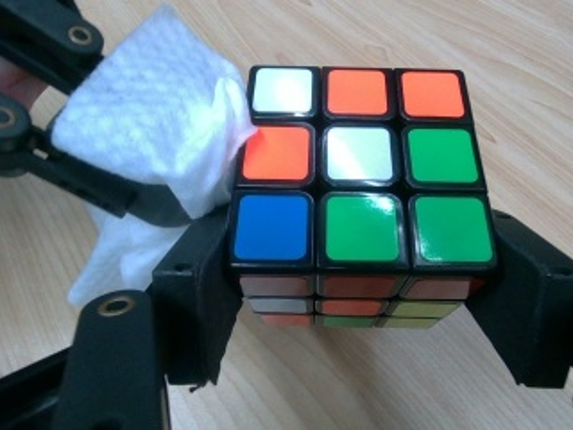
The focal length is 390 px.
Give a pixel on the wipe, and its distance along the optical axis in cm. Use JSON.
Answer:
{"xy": [149, 135], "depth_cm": 8.0}

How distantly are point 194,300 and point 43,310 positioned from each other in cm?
15.8

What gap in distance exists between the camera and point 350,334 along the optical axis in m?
0.169

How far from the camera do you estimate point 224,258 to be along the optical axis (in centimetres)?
7.5

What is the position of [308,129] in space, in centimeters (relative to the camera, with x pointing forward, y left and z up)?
(8.1, -0.5, 1.8)

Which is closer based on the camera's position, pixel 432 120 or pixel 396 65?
pixel 432 120

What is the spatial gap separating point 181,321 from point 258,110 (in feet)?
0.150

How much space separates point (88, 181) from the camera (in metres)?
0.092

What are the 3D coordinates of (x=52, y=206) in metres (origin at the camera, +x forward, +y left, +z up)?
(0.214, 0.124, 0.004)

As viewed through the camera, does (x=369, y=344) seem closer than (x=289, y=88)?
No

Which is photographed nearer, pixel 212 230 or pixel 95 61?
pixel 212 230

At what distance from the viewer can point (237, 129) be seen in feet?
0.257

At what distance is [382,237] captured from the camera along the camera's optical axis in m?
0.069

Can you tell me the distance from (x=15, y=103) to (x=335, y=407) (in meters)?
0.144

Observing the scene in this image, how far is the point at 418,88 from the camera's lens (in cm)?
8.4

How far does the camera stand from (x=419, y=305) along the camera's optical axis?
0.084 meters

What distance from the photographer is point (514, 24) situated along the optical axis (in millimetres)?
275

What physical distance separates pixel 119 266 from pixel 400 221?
0.277ft

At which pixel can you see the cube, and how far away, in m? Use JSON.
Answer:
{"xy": [359, 189], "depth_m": 0.075}
